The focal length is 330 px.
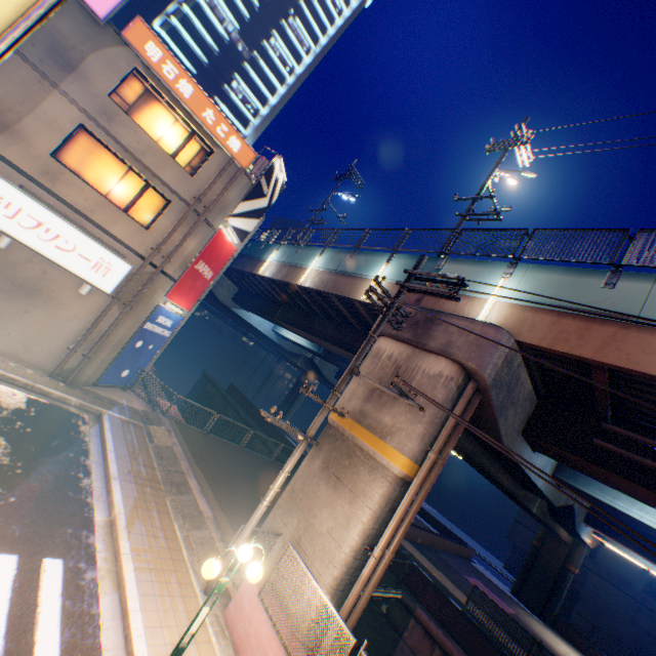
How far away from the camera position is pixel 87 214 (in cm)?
1239

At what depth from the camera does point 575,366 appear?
8828 mm

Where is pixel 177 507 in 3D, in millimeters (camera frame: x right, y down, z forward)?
(-4503, 5394, 9836)

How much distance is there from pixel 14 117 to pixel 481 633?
2463 cm

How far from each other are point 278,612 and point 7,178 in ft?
49.3

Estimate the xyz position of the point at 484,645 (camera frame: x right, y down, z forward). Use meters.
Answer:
(5.83, 11.83, 12.23)

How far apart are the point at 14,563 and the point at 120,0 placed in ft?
54.4

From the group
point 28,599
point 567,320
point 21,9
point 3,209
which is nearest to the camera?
point 21,9

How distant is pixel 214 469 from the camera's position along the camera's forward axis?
1364 cm

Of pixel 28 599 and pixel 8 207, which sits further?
pixel 8 207

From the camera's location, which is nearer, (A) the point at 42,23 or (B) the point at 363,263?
(A) the point at 42,23

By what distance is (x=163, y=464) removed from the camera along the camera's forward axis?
459 inches

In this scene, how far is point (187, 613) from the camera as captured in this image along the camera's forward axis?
6.76 m

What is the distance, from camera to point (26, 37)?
3.92 m

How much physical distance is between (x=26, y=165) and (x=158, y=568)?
13217 mm

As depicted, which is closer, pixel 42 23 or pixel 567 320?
pixel 42 23

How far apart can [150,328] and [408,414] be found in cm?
1256

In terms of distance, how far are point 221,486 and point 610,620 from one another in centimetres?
4229

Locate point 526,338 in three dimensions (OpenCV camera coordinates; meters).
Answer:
(5.29, 0.29, 8.75)

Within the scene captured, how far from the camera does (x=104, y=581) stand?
650cm

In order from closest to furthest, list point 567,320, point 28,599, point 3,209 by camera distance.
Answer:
point 28,599
point 567,320
point 3,209

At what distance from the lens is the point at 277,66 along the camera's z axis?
4172cm

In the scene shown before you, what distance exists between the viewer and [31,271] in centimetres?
1184
